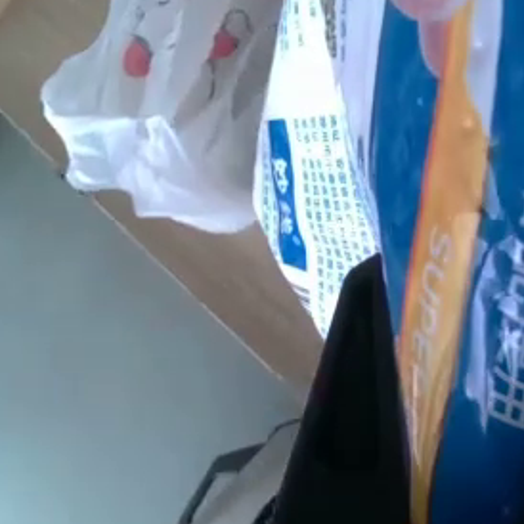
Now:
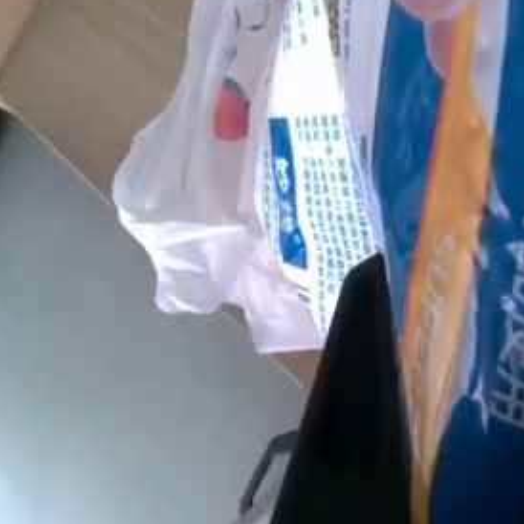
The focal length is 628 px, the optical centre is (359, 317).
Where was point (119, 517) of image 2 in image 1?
[46, 520]
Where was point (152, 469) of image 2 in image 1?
[82, 473]
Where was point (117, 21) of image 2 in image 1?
[73, 21]
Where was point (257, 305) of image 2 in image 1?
[146, 189]
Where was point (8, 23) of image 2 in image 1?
out of view
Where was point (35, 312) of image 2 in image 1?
out of view
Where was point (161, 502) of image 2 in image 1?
[89, 505]
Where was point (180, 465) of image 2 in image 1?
[111, 469]
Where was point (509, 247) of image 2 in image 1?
on the gripper
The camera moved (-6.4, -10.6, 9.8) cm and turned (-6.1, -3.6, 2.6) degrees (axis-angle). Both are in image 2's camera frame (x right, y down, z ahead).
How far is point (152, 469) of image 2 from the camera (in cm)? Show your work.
In image 1: (82, 473)
Lens distortion: small
With the camera's turn undone = (82, 473) rotated by (6.1, 3.6, -2.6) degrees = (139, 412)
Shift in y = 412 - 469 = -57 px
Pixels from centre = 412 - 317 = 95 px
Depth = (focal length * move down - pixels from centre * move ahead) / shift = (628 * (-10.6) - 95 * 9.8) / (-57) = (-6656.8 - 931) / (-57) = -7587.8 / (-57) = 133.1 cm
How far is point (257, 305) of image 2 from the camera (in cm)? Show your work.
In image 1: (146, 189)
Lens distortion: small
With the camera's turn undone = (146, 189) rotated by (6.1, 3.6, -2.6) degrees = (177, 130)
Shift in y = 130 - 305 = -175 px
Pixels from centre = 130 - 317 = -187 px
Depth = (focal length * move down - pixels from centre * move ahead) / shift = (628 * (-10.6) - (-187) * 9.8) / (-175) = (-6656.8 - (-1832.6)) / (-175) = -4824.2 / (-175) = 27.6 cm
